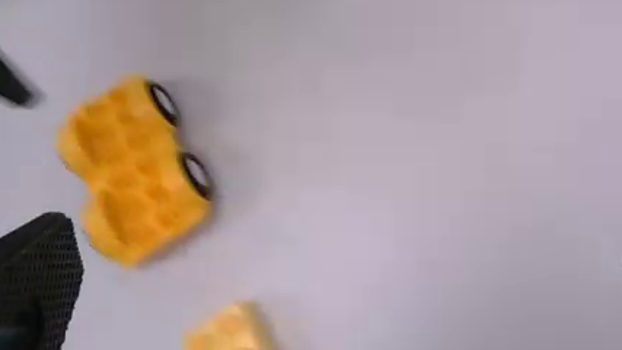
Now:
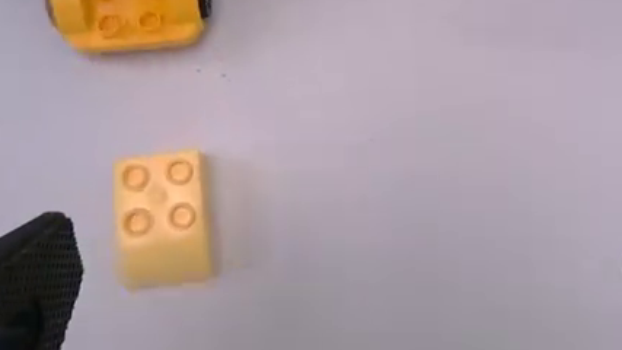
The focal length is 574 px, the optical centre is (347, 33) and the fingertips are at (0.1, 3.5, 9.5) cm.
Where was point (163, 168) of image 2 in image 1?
[219, 327]
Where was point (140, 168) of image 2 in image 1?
[203, 336]
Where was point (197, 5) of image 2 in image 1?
[195, 191]
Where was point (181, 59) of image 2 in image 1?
[203, 238]
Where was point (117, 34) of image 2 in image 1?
[147, 240]
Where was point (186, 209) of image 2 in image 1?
out of view
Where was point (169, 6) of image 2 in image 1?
[176, 202]
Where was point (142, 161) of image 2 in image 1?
[202, 330]
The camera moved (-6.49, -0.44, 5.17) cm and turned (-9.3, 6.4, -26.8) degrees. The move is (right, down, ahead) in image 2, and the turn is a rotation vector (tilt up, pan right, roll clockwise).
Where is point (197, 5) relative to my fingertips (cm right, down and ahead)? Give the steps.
In image 1: (195, 191)
Lens distortion: small
Corrected for the turn = (195, 191) rotated by (9.3, -6.4, 26.8) degrees = (95, 1)
Parallax in x = 95 - 197 = -102 px
Pixels from centre = 95 - 347 = -252 px
Depth = (focal length × move right - pixels from centre × move ahead) / parallax = (574 × (-6.49) - (-252) × 5.17) / (-102) = (-3725.26 - (-1302.84)) / (-102) = -2422.42 / (-102) = 23.7 cm
Right of the camera = (x - centre x) × depth / focal length = (197 - 347) × 23.7 / 574 = -6.2 cm
Down from the camera = (y - centre y) × depth / focal length = (5 - 33) × 23.7 / 574 = -1.2 cm
Offset = (right, down, depth) - fingertips = (-6.2, -1.2, 23.7) - (0.1, 3.5, 9.5) = (-6.3, -4.7, 14.2) cm
Is that point where the fingertips would close? no
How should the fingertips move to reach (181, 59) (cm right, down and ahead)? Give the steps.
In image 1: (203, 238)
Lens distortion: small
Corrected for the turn = (203, 238) rotated by (9.3, -6.4, 26.8) degrees = (83, 46)
Parallax in x = 83 - 181 = -98 px
Pixels from centre = 83 - 347 = -264 px
Depth = (focal length × move right - pixels from centre × move ahead) / parallax = (574 × (-6.49) - (-264) × 5.17) / (-98) = (-3725.26 - (-1364.88)) / (-98) = -2360.38 / (-98) = 24.1 cm
Right of the camera = (x - centre x) × depth / focal length = (181 - 347) × 24.1 / 574 = -7.0 cm
Down from the camera = (y - centre y) × depth / focal length = (59 - 33) × 24.1 / 574 = 1.1 cm
Offset = (right, down, depth) - fingertips = (-7.0, 1.1, 24.1) - (0.1, 3.5, 9.5) = (-7.1, -2.4, 14.6) cm
Is that point where the fingertips would close? no
